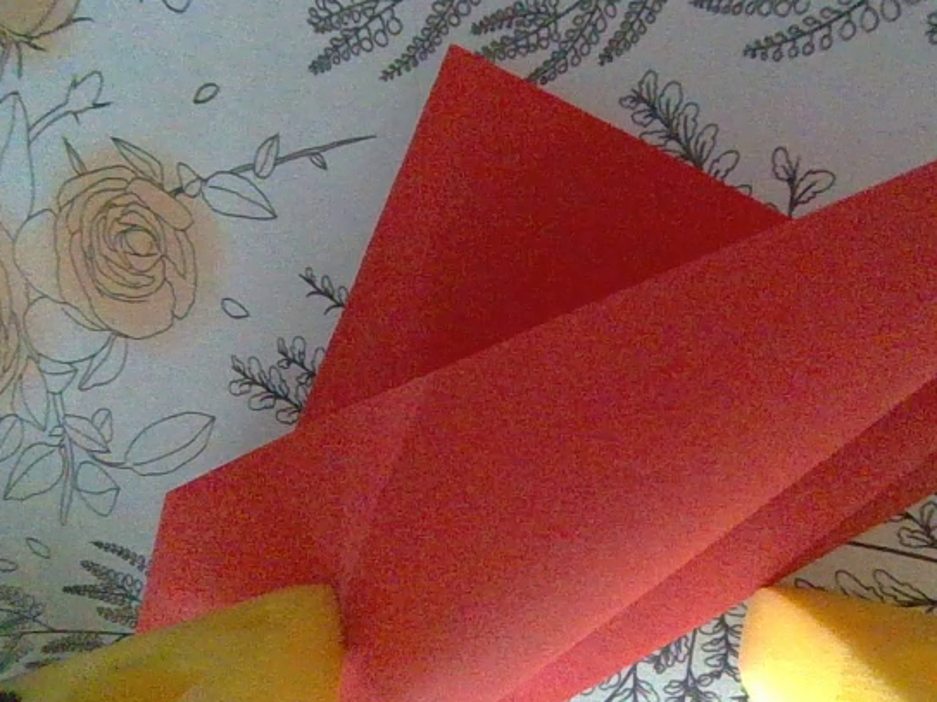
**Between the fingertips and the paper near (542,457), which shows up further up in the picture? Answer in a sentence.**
The paper near (542,457) is further up in the picture.

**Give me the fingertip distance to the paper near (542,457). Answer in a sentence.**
I estimate 24 mm.

